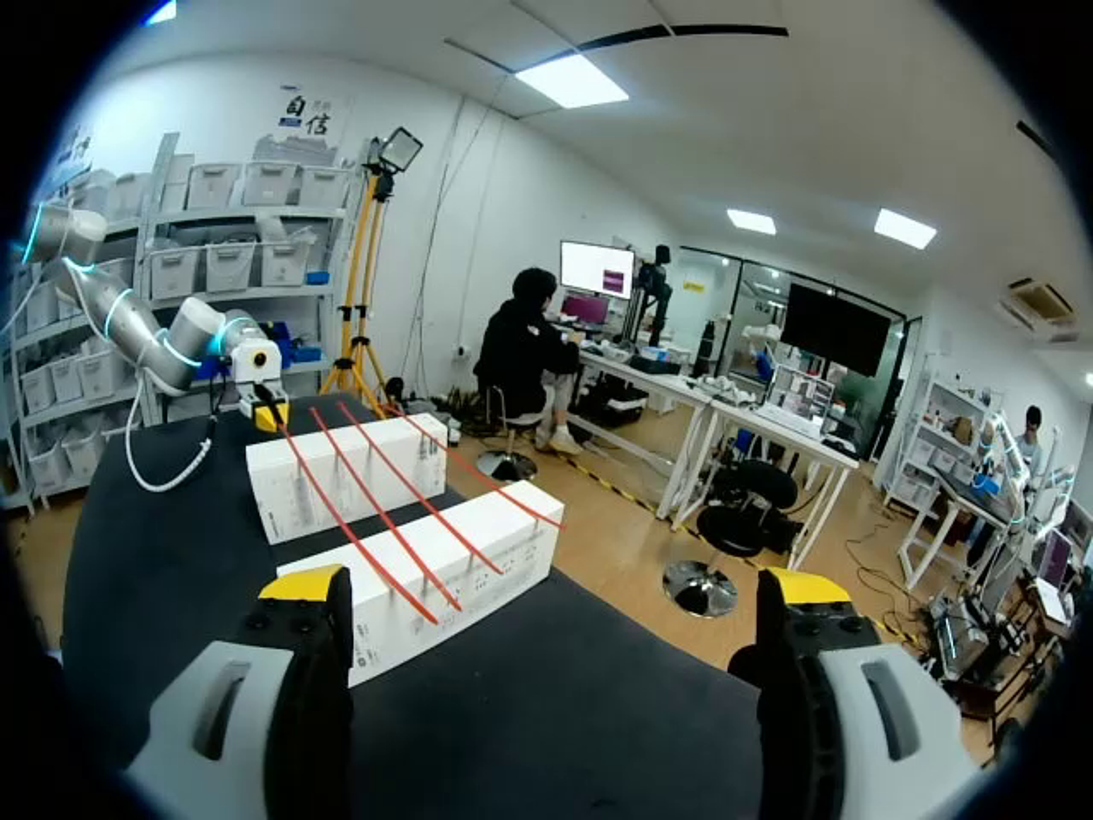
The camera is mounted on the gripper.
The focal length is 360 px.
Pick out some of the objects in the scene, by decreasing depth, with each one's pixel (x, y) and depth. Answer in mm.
computer monitor: [603, 270], 2362 mm
white desk: [677, 390], 1744 mm
black monitor: [847, 333], 1396 mm
white plastic bin: [320, 187], 1273 mm
white rectangular box: [289, 508], 333 mm
white rectangular box: [388, 631], 228 mm

